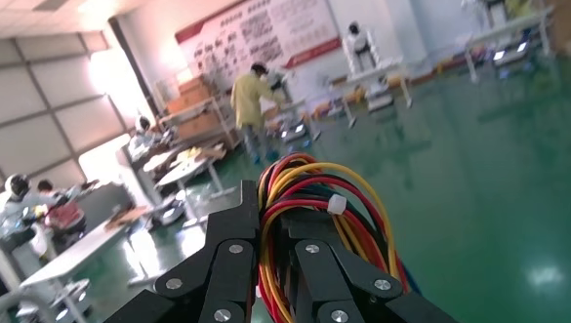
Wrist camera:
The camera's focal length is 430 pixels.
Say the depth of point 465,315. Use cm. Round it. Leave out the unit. 226
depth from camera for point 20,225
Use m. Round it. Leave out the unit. 3.58
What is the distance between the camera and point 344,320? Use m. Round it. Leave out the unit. 0.09
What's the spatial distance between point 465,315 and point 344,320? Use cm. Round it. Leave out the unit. 247
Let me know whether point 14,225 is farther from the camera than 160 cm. yes
